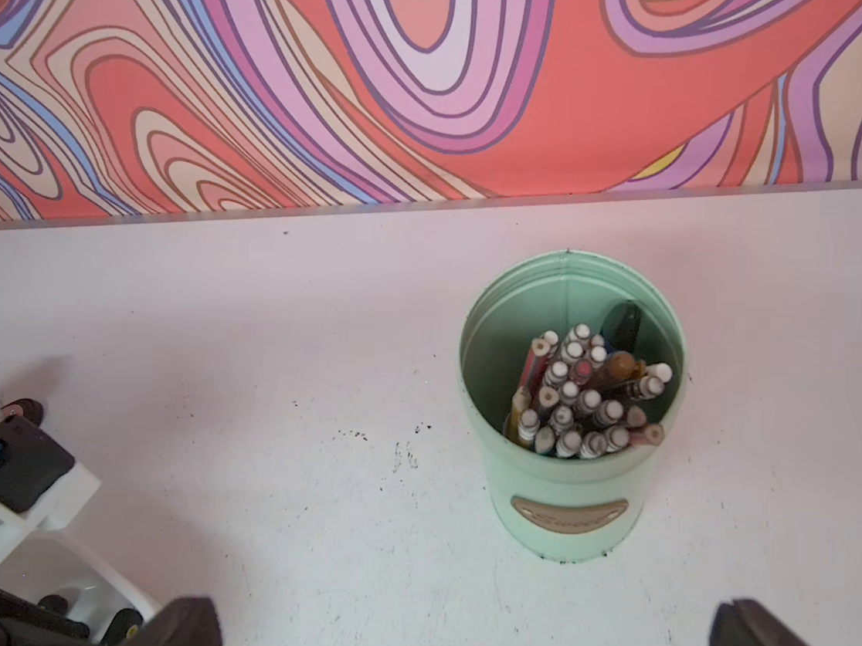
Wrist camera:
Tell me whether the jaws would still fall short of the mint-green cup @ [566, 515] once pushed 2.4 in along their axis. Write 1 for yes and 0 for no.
1
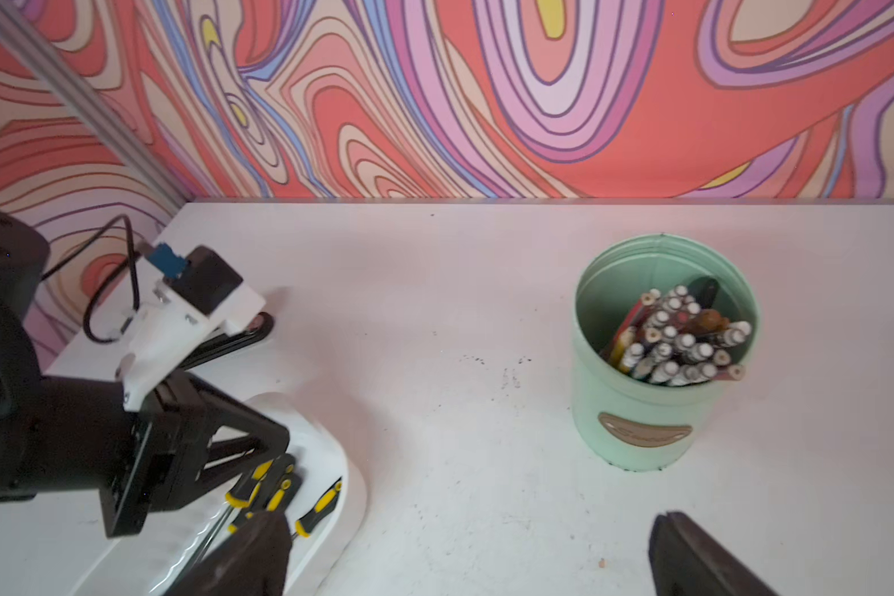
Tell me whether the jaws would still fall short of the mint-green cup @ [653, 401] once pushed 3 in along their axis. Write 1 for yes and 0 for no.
1
